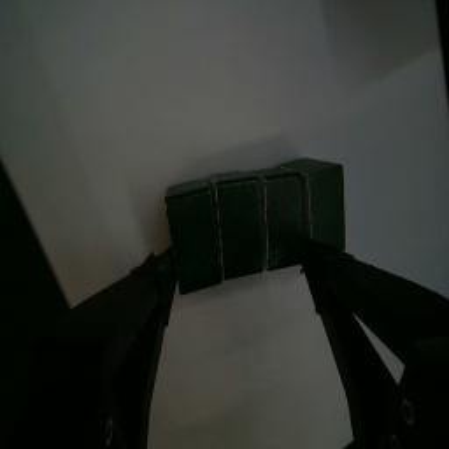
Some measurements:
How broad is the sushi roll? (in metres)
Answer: 0.022 meters
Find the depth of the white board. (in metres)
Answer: 0.165 meters
